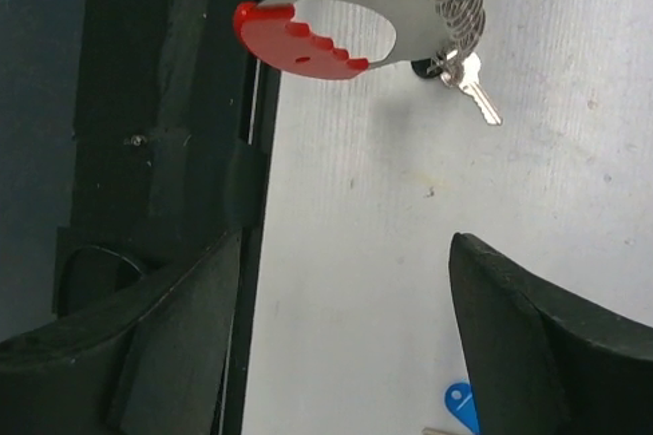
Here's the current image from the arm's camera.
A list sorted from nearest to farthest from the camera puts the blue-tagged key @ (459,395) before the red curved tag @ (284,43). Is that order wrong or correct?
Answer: wrong
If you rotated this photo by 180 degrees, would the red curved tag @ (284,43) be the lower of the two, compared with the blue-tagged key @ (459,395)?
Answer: yes
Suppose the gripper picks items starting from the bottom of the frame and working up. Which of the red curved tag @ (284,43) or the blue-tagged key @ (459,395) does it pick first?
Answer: the blue-tagged key
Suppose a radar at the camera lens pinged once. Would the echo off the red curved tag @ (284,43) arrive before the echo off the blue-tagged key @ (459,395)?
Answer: yes
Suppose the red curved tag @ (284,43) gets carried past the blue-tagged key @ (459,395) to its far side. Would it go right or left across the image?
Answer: right
